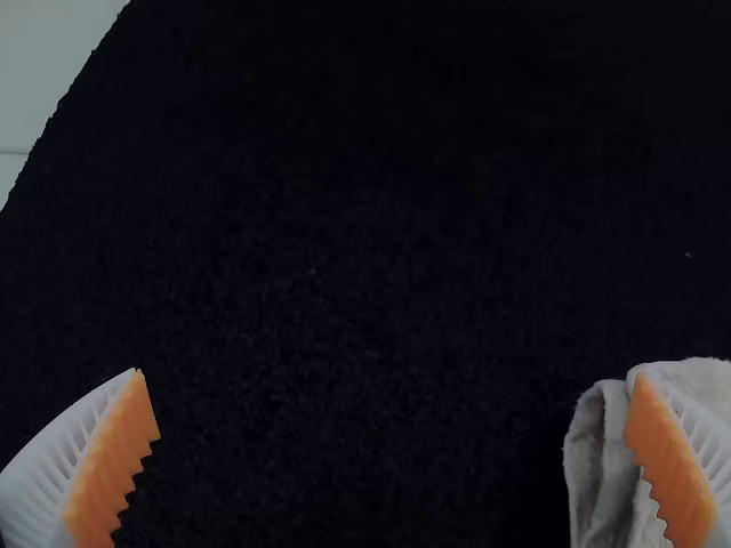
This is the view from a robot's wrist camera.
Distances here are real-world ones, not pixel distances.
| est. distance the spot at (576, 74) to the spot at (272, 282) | 20.9 centimeters |
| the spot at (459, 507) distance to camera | 20.3 centimeters |
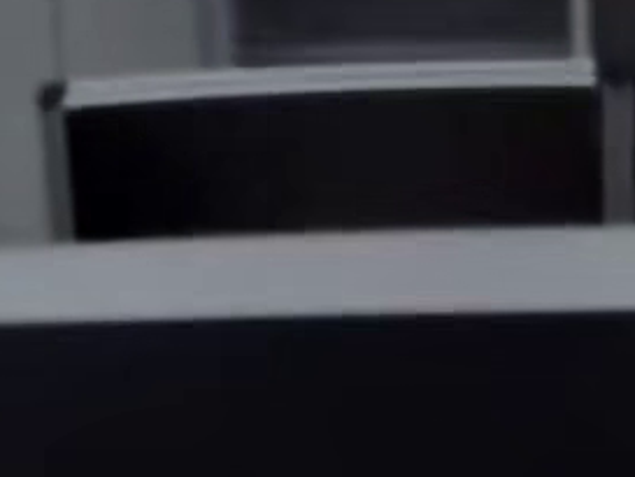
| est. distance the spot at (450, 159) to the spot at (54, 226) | 56.4 centimeters |
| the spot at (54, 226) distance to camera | 179.7 centimeters |
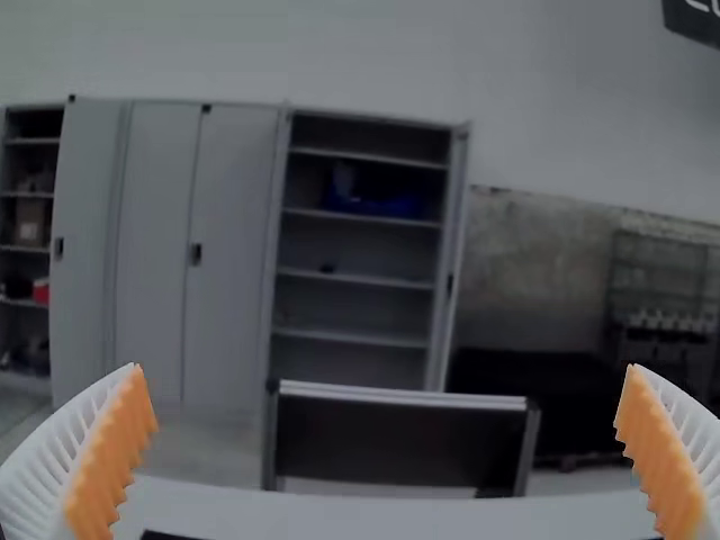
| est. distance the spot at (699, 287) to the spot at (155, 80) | 424.8 centimeters |
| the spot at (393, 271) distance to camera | 393.4 centimeters |
